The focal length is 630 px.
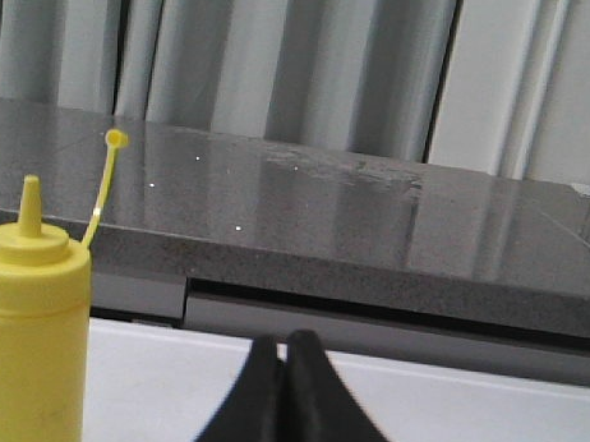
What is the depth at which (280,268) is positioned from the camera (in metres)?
0.582

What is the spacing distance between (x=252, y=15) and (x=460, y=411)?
0.839 m

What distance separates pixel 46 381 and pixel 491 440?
0.356m

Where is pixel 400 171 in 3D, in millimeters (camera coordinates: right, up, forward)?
(178, 83, 1066)

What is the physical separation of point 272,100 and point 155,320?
64.8cm

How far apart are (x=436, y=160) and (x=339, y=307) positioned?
2.110ft

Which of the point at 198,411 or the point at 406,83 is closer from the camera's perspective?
the point at 198,411

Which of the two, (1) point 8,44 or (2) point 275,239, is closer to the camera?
(2) point 275,239

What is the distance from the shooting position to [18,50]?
1155mm

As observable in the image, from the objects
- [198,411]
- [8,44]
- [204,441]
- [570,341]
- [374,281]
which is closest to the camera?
[204,441]

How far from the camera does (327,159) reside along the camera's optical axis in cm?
108.3

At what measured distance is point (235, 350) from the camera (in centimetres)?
58.5

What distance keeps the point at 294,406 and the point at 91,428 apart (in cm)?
40.8

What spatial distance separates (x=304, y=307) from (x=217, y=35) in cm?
71.3

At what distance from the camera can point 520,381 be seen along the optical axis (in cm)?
61.1

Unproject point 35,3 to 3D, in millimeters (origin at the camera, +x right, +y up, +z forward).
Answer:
(-473, 396, 1139)

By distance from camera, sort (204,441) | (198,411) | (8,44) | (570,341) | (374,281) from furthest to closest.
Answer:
(8,44)
(570,341)
(374,281)
(198,411)
(204,441)

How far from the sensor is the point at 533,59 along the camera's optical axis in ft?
3.740

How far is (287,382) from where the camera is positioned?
94 mm

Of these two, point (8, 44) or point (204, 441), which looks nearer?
point (204, 441)

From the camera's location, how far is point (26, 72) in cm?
117.4

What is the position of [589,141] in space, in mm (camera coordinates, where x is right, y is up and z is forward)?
(548, 149, 1187)

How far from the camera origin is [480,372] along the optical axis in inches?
24.55
